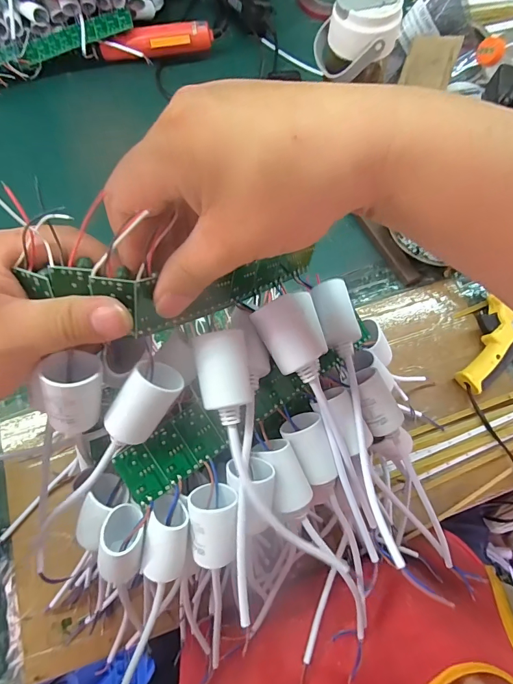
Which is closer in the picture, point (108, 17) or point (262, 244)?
point (262, 244)

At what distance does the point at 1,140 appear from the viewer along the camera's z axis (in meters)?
0.649

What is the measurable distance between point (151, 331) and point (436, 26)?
64.1 cm

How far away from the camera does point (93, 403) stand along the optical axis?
21.1 centimetres

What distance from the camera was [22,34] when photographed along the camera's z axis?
61.6cm

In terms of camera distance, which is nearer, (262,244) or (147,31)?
(262,244)

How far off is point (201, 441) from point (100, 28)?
2.330ft

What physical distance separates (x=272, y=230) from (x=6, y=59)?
2.375 ft

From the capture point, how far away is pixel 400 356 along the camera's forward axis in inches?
18.72

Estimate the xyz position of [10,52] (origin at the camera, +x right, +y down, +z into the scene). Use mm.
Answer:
(-391, -459, 613)

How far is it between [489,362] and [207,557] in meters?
0.391

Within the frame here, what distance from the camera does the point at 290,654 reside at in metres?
0.299

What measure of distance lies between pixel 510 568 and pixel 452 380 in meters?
0.823

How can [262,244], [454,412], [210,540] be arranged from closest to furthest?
[262,244] < [210,540] < [454,412]

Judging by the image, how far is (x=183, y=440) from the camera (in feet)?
0.790

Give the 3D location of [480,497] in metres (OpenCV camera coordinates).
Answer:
(0.251, 0.174, 0.427)

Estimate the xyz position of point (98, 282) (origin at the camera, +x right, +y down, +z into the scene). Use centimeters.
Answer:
(-7.5, -2.8, 18.2)

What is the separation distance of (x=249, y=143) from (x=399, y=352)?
392 millimetres

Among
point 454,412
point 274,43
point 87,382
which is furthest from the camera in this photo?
point 274,43

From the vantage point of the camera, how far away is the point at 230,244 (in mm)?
164

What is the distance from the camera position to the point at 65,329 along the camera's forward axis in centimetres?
17.9

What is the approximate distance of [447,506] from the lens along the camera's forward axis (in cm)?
41.9
